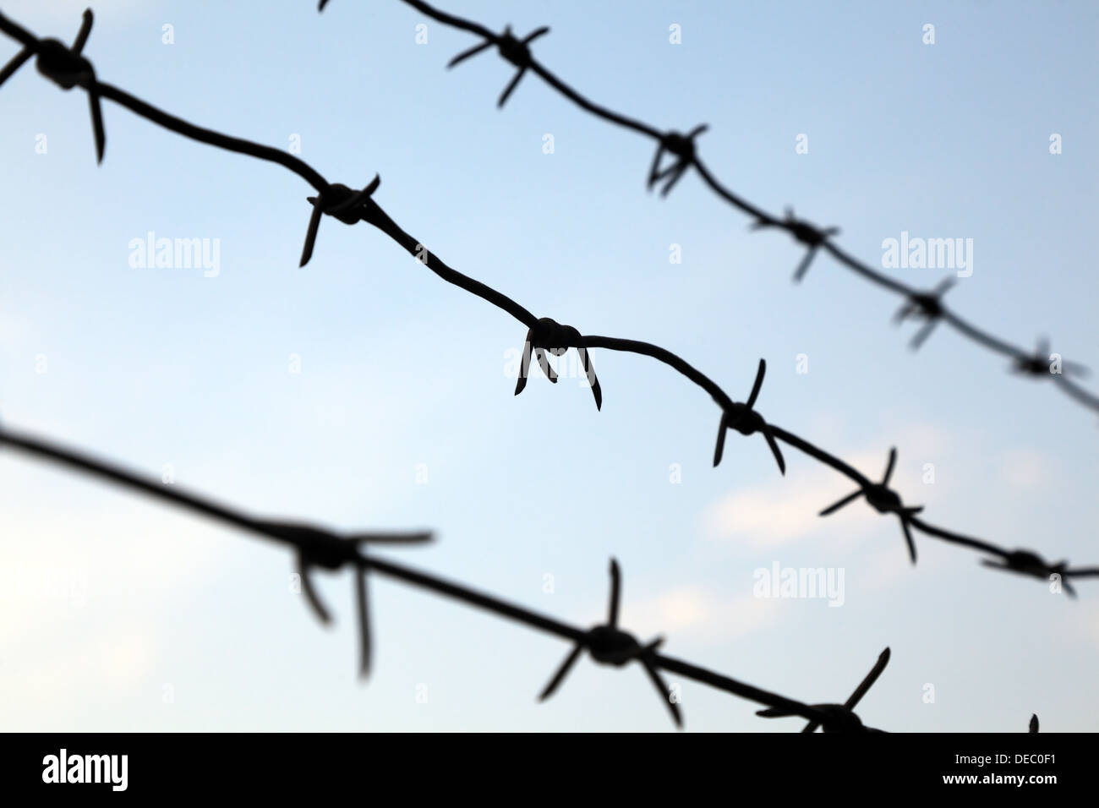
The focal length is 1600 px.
Is the four-point barb @ (333, 559) nearer the camera than the wire twist knot @ (615, 651) is? Answer in JSON.
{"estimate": true}

What's the depth to the pointed spike @ (363, 624)? (Unit: inches) Round it. Answer in JSON.
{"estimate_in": 11}

Let me know the depth of the point at (64, 53). (Unit: inches) Round it. Answer in JSON.
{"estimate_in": 16}

